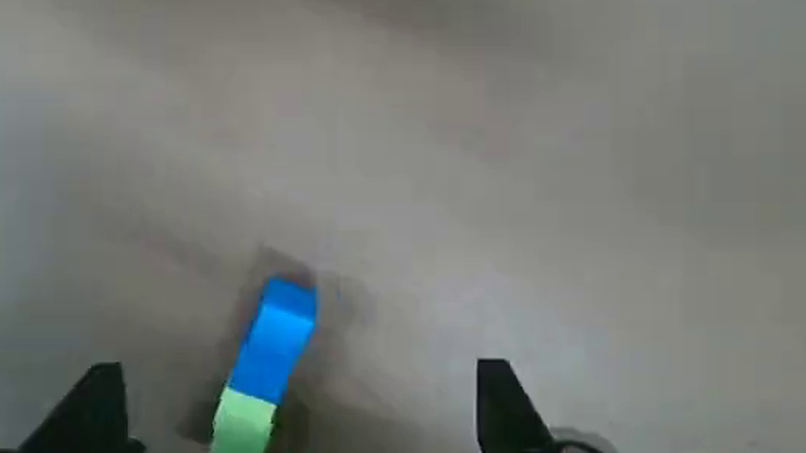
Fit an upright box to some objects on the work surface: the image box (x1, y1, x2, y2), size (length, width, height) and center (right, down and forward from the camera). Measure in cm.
1. blue block: [247, 277, 316, 361]; [2.0, 1.8, 2.4]; [-4.1, 3.1, 21.4] cm

